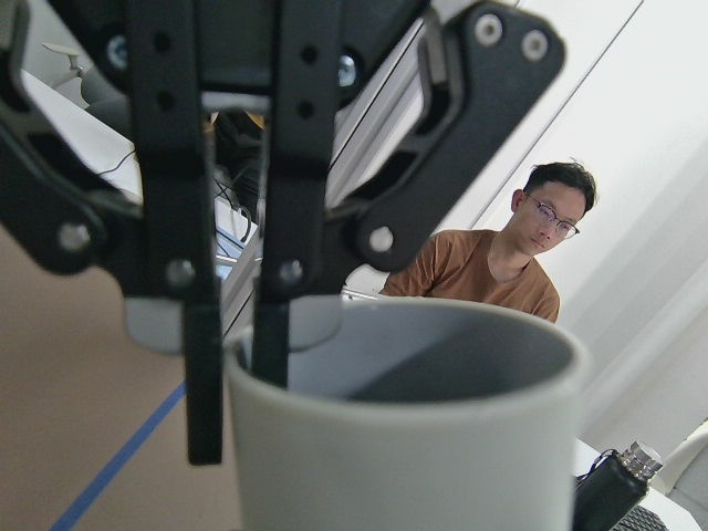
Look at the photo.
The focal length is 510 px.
<question>What's the range from the camera to the spot at pixel (381, 482), in millimetres?</question>
<answer>Measured from the camera, the spot at pixel (381, 482) is 97 mm away.</answer>
<question>Please report the distance between the lens and the spot at pixel (497, 367). [millimetres]</question>
<answer>The spot at pixel (497, 367) appears at a camera distance of 152 mm.</answer>
<question>Camera distance of the spot at pixel (610, 101), in millimetres?</question>
<answer>The distance from the camera to the spot at pixel (610, 101) comes out to 2225 mm.</answer>
<question>I need to know which of the spot at pixel (668, 322) and the spot at pixel (180, 271) is farther from the camera.</question>
<answer>Comparing the spot at pixel (180, 271) and the spot at pixel (668, 322), the more distant object is the spot at pixel (668, 322).</answer>
<question>Checking: how far is the spot at pixel (480, 123) from my camera right now, in millimetres?</question>
<answer>The spot at pixel (480, 123) lies at roughly 104 mm from the camera.</answer>
<question>Tell me the distance between the camera and the spot at pixel (50, 144). [millimetres]</question>
<answer>In this image, the depth of the spot at pixel (50, 144) is roughly 105 mm.</answer>
